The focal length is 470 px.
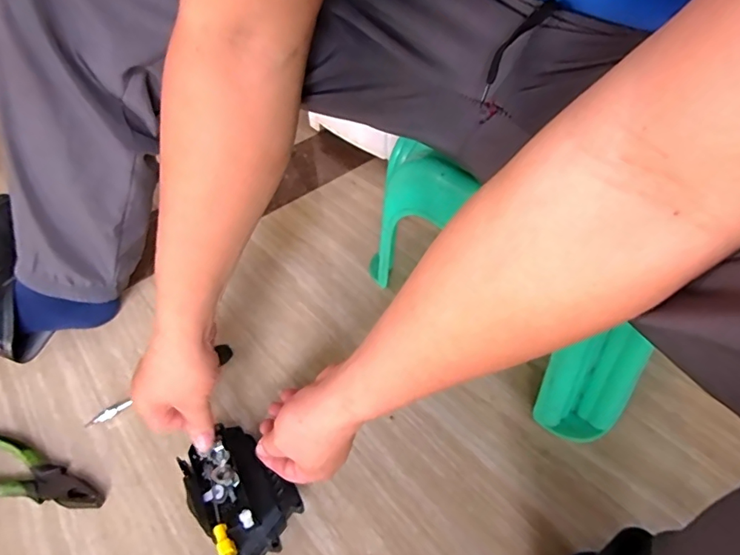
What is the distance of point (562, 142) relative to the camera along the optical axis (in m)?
0.204

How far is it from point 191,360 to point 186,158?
16.7 centimetres

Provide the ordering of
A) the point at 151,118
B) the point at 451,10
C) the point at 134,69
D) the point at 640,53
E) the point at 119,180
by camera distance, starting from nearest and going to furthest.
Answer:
the point at 640,53
the point at 451,10
the point at 134,69
the point at 151,118
the point at 119,180

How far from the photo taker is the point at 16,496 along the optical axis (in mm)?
466

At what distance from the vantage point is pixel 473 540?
44.1 centimetres

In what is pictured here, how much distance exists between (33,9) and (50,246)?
0.241 m

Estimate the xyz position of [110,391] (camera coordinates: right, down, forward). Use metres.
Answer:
(-0.315, 0.138, 0.562)

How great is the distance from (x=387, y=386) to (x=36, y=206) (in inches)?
16.36

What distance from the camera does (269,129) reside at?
1.110 ft

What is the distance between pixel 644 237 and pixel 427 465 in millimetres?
368

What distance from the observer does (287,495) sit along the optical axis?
0.431 metres

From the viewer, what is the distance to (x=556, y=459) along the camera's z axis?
1.600ft

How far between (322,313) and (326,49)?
0.350 metres

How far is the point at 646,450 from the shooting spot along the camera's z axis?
497 mm

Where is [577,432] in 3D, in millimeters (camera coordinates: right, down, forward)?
(216, 162, 503)

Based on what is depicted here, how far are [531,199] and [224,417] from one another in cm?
44.2

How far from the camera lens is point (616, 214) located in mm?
190

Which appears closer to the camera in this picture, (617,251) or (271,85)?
(617,251)

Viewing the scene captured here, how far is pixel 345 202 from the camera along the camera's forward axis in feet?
2.648

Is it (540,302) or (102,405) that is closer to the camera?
(540,302)

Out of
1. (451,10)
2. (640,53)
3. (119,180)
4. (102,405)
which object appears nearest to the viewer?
(640,53)

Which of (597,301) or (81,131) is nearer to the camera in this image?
(597,301)

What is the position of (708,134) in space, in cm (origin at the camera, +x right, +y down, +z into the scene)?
(10.7, -4.5, 15.5)
